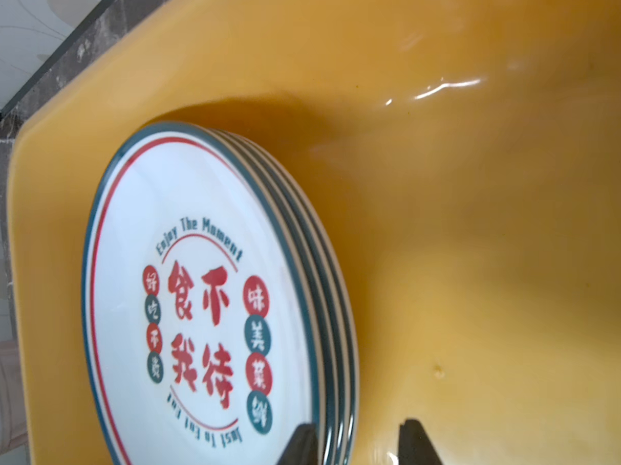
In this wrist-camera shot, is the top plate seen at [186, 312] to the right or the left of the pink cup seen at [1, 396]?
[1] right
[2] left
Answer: [1]
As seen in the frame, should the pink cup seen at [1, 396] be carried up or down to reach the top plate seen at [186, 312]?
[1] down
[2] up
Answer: [2]
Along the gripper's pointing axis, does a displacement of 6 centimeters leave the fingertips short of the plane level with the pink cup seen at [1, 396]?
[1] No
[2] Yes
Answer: [2]
